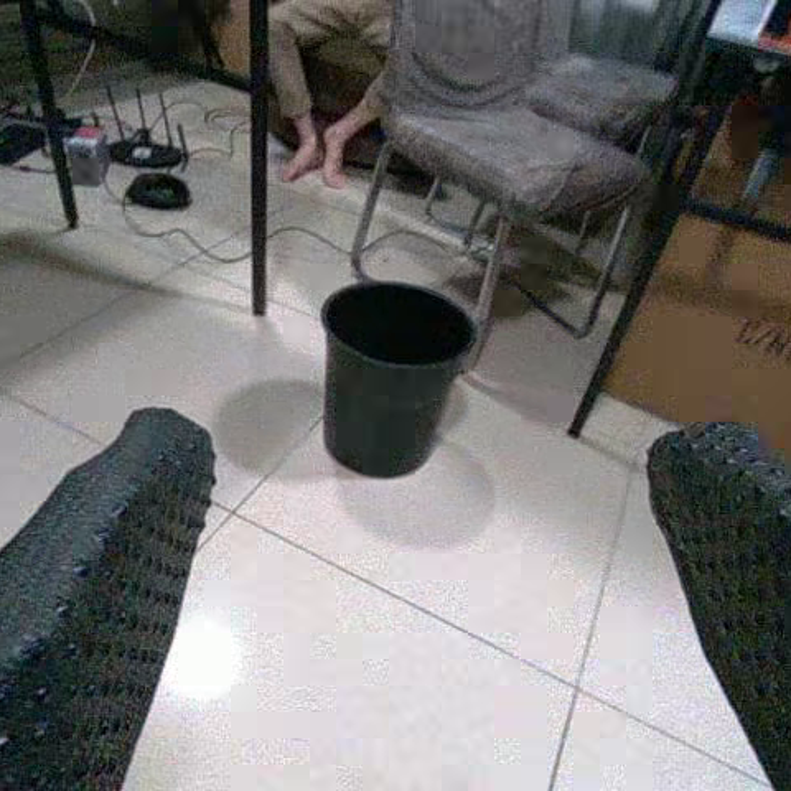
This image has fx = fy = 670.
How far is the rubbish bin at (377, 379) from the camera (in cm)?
105.0
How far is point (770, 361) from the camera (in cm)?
116.4
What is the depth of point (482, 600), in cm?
94.8
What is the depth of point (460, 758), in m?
0.782
